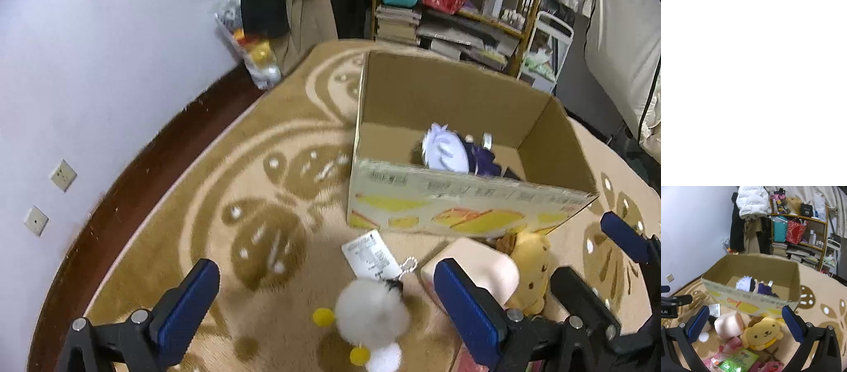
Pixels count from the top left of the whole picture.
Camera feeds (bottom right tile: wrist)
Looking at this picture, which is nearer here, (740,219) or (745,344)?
(745,344)

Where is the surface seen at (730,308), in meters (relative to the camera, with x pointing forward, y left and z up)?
(0.260, 0.072, -0.093)

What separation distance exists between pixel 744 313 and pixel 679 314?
0.269 metres

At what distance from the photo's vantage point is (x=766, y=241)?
115.7 cm

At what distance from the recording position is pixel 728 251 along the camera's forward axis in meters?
1.132

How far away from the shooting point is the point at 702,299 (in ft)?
0.967

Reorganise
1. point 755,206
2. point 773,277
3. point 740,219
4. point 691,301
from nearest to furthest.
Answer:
point 691,301 → point 773,277 → point 755,206 → point 740,219

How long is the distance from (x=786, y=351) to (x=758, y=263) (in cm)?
27.3

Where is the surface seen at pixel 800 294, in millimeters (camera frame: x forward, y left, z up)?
(152, -91, -29)

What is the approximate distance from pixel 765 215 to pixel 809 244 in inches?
23.26

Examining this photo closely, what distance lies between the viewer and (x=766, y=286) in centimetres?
28.5

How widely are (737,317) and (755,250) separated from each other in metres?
1.086

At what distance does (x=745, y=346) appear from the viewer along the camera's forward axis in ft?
0.484

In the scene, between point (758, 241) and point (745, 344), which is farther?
point (758, 241)

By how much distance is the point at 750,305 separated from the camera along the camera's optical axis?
0.198m

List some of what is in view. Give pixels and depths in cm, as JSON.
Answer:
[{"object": "cardboard box", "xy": [754, 302], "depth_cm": 18.0}, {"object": "yellow dog plush", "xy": [763, 333], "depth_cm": 16.2}]

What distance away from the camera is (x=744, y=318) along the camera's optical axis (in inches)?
9.21

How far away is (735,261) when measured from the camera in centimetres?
31.4
